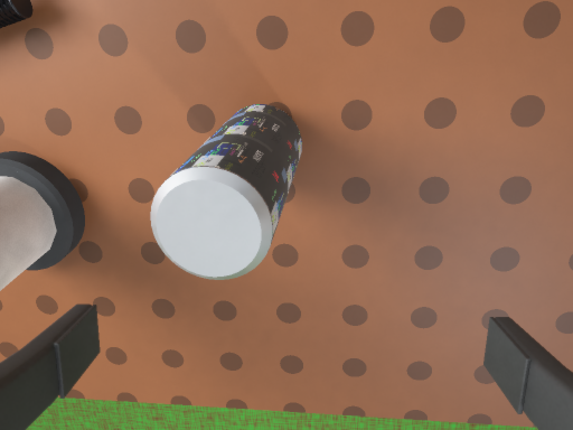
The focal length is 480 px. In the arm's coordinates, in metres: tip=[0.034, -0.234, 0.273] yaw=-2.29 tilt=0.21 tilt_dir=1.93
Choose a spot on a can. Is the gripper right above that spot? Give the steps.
Can: at (228, 195)
Where the gripper would land: (327, 141)
Gap right in the picture ≈ -0.033 m
Gap up in the picture ≈ 0.014 m, after correcting for the viewing angle (in raw pixels, the point is below the landing spot)
Picture right, in the arm's axes = (cos(yaw), sin(yaw)) = (cos(-2.29), sin(-2.29)) = (-0.659, -0.752)
Picture up, in the arm's axes = (-sin(yaw), cos(yaw)) = (0.752, -0.659)
Move = gap right · picture right + gap up · picture up = -0.033 · (-0.659, -0.752) + 0.014 · (0.752, -0.659) = (0.032, 0.016) m
Goal = tip + move = (0.034, -0.234) + (0.032, 0.016) = (0.066, -0.218) m
Distance to move = √(0.032² + 0.016²) = 0.036 m
Lined up (within 0.02 m)? 0.036 ≥ 0.02, so no
